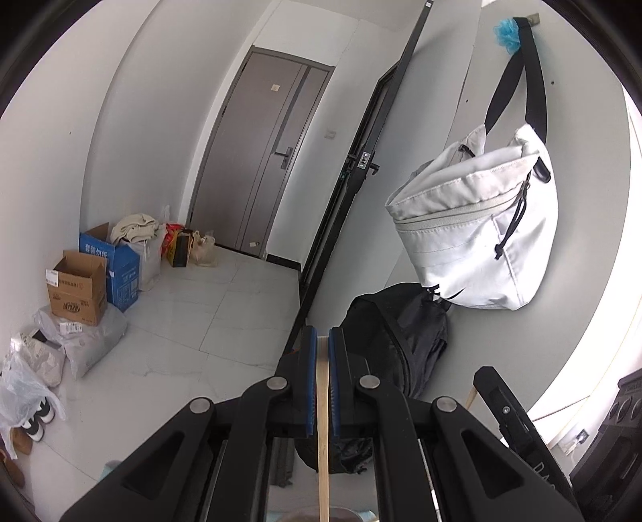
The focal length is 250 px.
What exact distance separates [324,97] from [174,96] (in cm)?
131.3

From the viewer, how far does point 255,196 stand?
2.160 meters

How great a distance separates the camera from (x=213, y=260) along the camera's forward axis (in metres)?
1.861

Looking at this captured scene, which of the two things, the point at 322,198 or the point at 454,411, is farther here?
the point at 322,198

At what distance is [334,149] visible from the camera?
2.025 m

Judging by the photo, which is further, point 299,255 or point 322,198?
point 299,255

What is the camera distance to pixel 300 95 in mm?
1822

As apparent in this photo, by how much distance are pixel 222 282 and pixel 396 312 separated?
1516mm

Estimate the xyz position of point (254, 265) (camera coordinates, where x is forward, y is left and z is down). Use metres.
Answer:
(2.163, 0.588, -0.080)

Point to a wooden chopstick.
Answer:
[323,449]

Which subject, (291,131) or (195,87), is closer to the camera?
(195,87)

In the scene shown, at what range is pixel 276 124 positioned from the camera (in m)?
1.919

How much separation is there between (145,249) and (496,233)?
4.573 feet

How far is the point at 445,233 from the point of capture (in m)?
0.235

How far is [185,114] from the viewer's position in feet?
4.420

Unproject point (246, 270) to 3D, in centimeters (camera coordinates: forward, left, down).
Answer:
(201.7, 62.3, -3.5)

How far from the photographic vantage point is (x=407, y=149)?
2.556ft

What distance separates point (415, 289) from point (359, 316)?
11.5 centimetres
